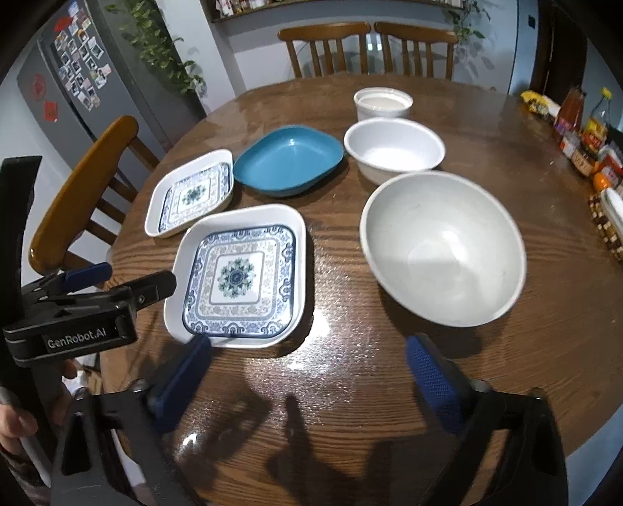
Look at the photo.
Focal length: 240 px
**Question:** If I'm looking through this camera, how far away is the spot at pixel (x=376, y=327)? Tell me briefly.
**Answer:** 19.0cm from the camera.

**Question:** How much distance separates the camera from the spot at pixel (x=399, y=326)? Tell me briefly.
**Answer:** Estimated at 18.6cm.

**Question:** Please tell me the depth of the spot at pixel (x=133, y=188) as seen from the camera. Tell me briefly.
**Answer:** 113.8cm from the camera.

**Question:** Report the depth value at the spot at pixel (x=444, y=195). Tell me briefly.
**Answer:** Maybe 19.2cm.

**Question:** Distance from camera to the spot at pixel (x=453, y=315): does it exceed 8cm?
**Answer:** Yes.

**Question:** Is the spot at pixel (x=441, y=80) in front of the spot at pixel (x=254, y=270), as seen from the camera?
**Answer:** No.

